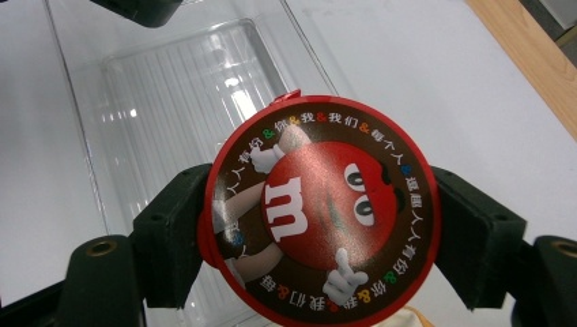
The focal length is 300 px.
[INFO] the surface at (x=421, y=22) depth estimate: 322 mm
[INFO] distance from camera to the surface at (x=308, y=115): 78 mm
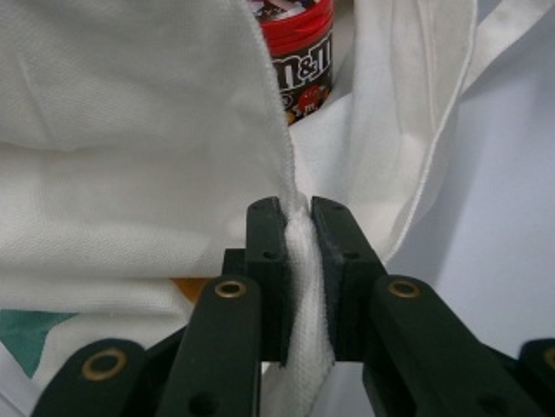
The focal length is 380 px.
[INFO] the surface at (x=493, y=119) depth estimate: 213 mm
[INFO] distance from camera to the surface at (x=503, y=280): 165 mm
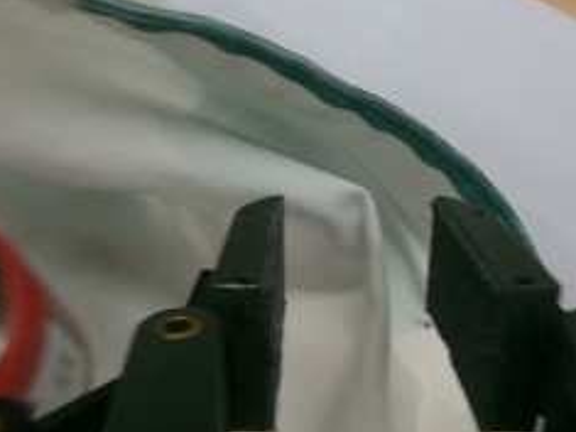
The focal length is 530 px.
[INFO] the surface at (x=148, y=170) depth estimate: 192 mm
[INFO] distance from camera to the surface at (x=393, y=339): 197 mm
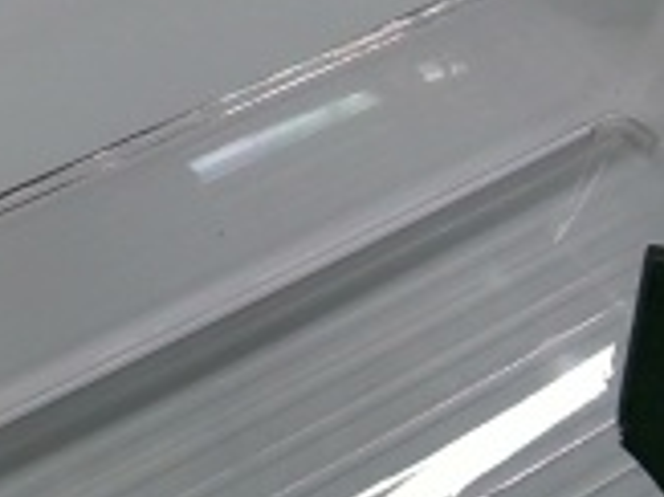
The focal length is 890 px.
[INFO] the surface at (x=429, y=189) depth estimate: 252 mm
[INFO] distance from camera to the surface at (x=230, y=323): 226 mm
